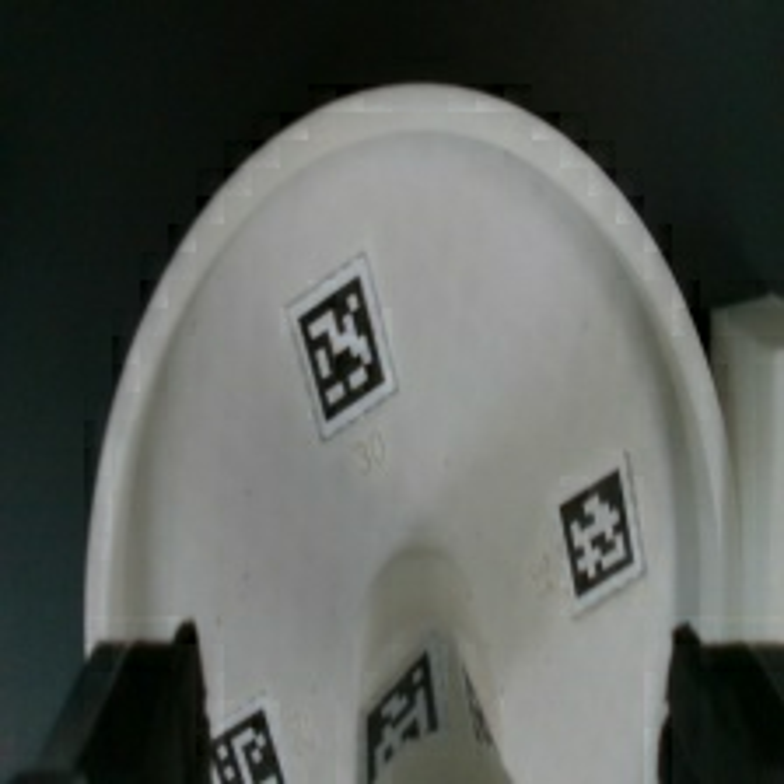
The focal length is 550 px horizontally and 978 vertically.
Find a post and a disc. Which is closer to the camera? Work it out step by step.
Post: pixel (428, 649), depth ≈ 14.5 cm
Disc: pixel (456, 316), depth ≈ 16.5 cm
Comparison: 14.5 < 16.5
Answer: post
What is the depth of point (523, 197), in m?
0.159
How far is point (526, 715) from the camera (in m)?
0.188
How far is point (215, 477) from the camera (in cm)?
17.0
